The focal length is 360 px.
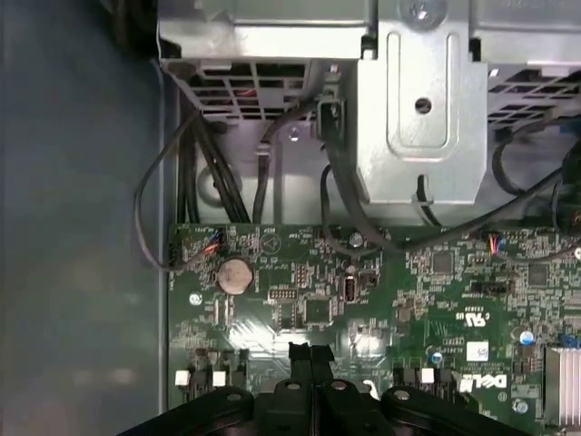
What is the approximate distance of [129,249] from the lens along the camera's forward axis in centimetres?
16.8

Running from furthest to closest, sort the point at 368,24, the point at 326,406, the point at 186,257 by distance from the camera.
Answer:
the point at 186,257 → the point at 368,24 → the point at 326,406

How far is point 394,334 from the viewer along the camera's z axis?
0.708ft

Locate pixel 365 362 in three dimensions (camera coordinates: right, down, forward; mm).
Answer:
(45, 85, 216)

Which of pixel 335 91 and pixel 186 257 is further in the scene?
pixel 186 257

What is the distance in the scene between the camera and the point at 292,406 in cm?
10.0

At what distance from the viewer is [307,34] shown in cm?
13.3

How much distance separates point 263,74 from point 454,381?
0.194 m

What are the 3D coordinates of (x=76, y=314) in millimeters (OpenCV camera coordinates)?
(-77, 33, 127)

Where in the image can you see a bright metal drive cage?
(418, 119)

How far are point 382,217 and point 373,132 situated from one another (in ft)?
0.330

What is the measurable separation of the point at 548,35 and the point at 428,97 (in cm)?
5.3

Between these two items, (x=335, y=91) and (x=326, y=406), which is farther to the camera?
(x=335, y=91)

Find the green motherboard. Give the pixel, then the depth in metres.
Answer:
(363,301), 0.216 metres

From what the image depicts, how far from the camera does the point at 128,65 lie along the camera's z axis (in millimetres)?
166

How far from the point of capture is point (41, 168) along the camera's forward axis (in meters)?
0.109

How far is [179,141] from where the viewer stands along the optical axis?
0.228 meters

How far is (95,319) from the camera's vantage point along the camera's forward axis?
0.458 feet

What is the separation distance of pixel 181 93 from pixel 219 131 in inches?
1.24
